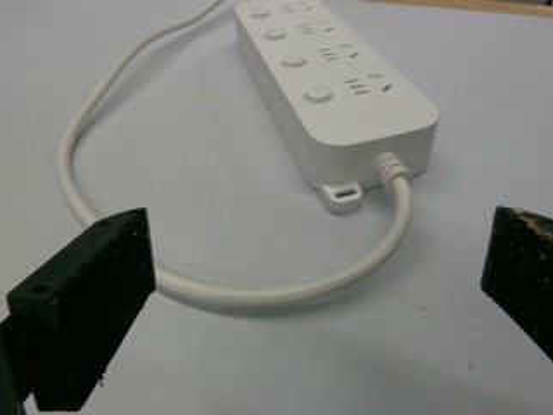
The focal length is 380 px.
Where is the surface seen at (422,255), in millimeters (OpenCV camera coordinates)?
(64, 21, 162)

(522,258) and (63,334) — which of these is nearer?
(63,334)

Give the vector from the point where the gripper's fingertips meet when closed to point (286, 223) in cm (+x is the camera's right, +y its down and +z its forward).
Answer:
(-0.6, 0.1, 6.8)

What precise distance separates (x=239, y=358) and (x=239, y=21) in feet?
0.797

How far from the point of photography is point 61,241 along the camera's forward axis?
18.1 centimetres

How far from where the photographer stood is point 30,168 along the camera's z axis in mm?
223

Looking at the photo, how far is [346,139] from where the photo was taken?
0.172 metres

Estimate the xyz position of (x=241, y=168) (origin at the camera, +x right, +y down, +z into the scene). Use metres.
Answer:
(-0.020, -0.022, 0.212)

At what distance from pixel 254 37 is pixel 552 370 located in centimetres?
24.2

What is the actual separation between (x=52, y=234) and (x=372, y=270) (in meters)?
0.153

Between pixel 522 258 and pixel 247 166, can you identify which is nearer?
pixel 522 258

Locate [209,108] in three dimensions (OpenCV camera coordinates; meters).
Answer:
(-0.045, -0.068, 0.257)

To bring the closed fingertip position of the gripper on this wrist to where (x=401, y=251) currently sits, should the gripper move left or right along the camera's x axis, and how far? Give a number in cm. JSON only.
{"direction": "right", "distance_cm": 4.5}

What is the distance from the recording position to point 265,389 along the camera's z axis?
0.419ft

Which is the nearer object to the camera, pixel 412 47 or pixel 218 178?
pixel 218 178

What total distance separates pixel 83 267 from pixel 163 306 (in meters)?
0.091

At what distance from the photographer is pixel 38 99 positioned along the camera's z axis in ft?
0.925

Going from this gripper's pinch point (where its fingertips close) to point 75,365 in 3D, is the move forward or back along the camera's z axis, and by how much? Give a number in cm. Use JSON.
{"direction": "back", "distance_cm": 4.9}

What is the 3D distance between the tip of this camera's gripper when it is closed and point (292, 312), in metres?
0.050

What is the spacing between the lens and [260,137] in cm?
23.0

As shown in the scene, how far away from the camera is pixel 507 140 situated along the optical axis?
0.213m

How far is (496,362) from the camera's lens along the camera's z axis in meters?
0.129

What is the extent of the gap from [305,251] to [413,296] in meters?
0.049

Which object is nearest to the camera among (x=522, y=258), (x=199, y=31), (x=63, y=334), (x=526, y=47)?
(x=63, y=334)

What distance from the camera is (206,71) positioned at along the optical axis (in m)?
0.293

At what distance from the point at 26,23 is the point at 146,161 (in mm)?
323

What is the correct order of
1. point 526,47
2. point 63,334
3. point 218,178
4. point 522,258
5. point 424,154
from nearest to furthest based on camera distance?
point 63,334, point 522,258, point 424,154, point 218,178, point 526,47
